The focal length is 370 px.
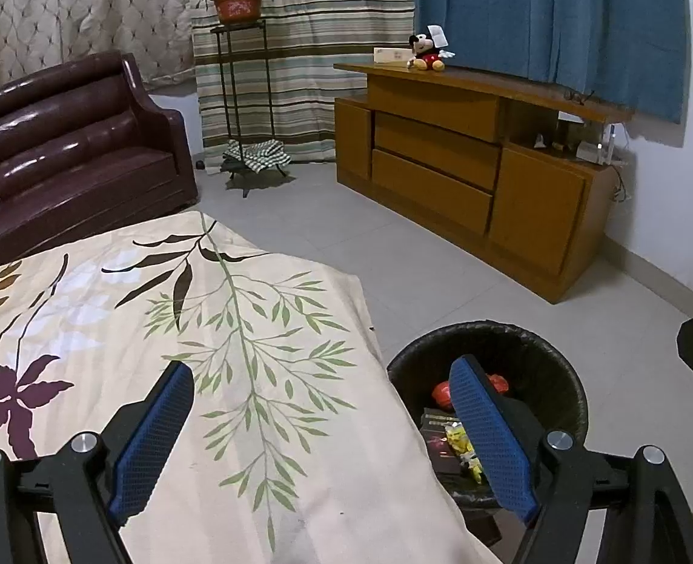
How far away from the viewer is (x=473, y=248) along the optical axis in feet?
4.770

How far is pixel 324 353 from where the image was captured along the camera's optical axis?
28.8 cm

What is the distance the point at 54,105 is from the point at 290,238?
1618 mm

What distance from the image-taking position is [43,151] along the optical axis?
144.6cm

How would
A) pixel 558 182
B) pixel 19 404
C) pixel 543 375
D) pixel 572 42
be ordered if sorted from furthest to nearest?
pixel 572 42 → pixel 558 182 → pixel 543 375 → pixel 19 404

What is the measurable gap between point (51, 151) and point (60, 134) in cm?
15.2

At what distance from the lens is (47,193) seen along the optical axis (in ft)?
4.389

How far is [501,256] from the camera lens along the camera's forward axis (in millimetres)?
1348

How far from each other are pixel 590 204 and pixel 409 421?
1.133m

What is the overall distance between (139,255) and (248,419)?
30.7 cm

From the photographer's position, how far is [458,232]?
1.491 m

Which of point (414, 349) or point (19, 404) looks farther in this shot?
point (414, 349)

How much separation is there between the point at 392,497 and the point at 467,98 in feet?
4.146

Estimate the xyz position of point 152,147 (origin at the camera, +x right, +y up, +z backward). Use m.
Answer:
(-1.072, 0.747, -1.766)

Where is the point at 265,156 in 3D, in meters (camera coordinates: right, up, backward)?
(-0.452, 0.705, -1.970)

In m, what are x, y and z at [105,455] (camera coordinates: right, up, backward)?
(-0.053, -0.040, -0.063)

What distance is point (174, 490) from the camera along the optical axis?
0.633 feet

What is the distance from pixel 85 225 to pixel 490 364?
172.3 cm

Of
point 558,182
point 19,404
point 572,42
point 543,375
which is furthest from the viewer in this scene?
point 572,42

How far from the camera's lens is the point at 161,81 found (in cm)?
193.1

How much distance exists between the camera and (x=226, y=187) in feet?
6.854

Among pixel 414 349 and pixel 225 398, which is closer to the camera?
pixel 225 398

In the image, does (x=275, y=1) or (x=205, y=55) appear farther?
(x=205, y=55)
